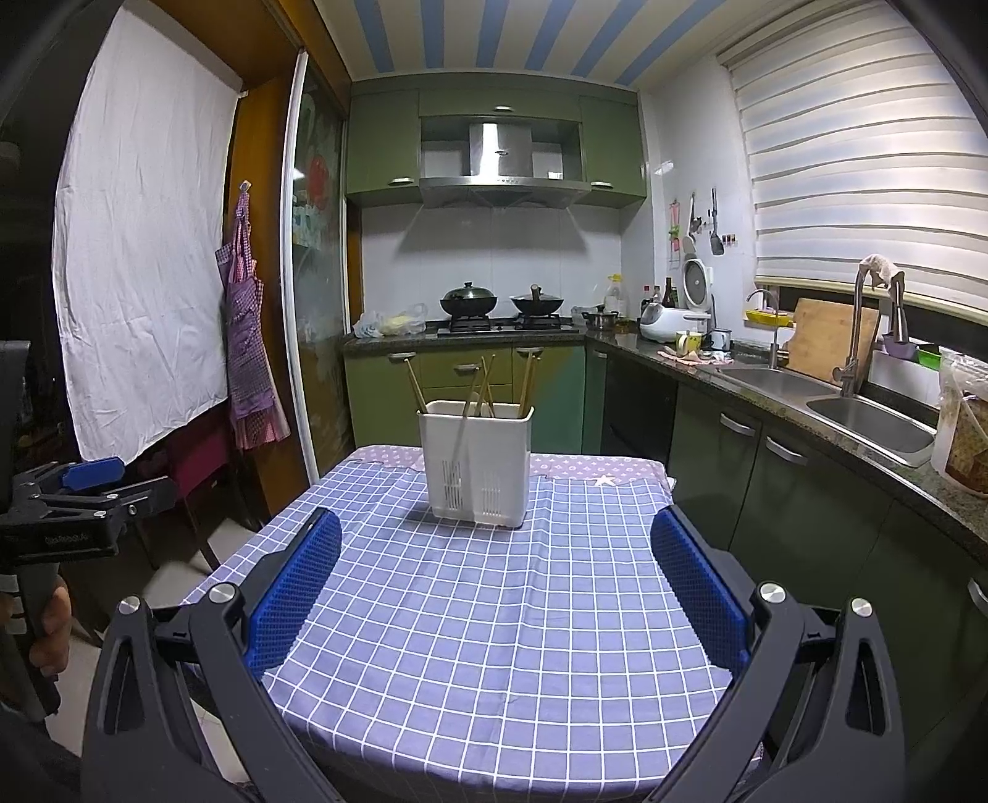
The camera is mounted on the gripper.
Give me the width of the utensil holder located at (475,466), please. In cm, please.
roughly 14.3 centimeters
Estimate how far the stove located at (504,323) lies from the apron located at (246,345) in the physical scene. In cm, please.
That's roughly 136.9 centimeters.
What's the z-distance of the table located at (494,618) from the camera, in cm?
I'd say 35.0 centimeters.
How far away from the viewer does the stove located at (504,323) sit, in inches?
Roughly 83.3 inches from the viewpoint.
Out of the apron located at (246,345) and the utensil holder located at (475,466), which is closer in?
The utensil holder.
